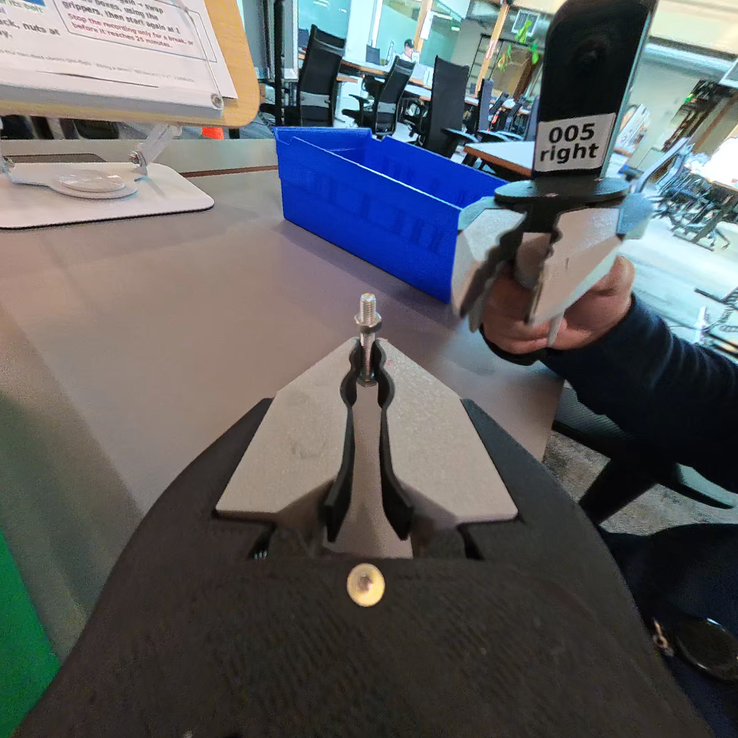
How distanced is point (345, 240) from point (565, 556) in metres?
0.401

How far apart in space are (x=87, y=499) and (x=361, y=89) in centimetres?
562.5

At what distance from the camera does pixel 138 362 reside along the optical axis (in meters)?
0.221

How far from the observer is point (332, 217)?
0.387m

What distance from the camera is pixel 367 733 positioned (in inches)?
1.45

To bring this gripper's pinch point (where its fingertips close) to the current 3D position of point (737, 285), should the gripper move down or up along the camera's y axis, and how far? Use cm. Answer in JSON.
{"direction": "up", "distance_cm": 92.2}

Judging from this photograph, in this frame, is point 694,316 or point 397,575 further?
point 694,316

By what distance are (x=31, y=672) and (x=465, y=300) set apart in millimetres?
218

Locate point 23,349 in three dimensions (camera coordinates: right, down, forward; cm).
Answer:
(-23.1, -1.3, 20.7)

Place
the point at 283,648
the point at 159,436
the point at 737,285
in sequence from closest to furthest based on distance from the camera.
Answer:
the point at 283,648, the point at 159,436, the point at 737,285

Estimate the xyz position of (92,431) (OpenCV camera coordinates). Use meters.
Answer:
(-0.161, 0.036, 0.180)

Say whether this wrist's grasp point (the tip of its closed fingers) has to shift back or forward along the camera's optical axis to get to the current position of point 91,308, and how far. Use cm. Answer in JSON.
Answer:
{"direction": "forward", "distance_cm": 9.3}

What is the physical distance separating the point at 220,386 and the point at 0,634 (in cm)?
14.1

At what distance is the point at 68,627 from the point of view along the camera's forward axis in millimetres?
125

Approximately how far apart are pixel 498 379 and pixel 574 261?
0.182 meters

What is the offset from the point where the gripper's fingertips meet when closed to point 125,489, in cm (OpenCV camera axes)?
(-12.8, 7.8, 1.1)

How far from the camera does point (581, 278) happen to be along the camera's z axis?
0.402 feet

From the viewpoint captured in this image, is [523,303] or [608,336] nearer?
[523,303]

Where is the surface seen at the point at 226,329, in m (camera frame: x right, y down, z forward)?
(-0.121, -0.034, 0.262)

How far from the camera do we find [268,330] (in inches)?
10.73

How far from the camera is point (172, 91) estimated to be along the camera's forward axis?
29.1 cm

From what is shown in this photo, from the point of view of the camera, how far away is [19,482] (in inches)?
6.13

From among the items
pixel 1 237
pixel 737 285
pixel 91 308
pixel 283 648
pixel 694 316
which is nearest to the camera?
pixel 283 648

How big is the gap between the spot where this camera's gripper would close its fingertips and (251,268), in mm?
241

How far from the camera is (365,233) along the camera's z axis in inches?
14.74

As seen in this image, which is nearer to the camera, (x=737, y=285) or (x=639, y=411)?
(x=639, y=411)

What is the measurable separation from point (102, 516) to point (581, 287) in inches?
9.61
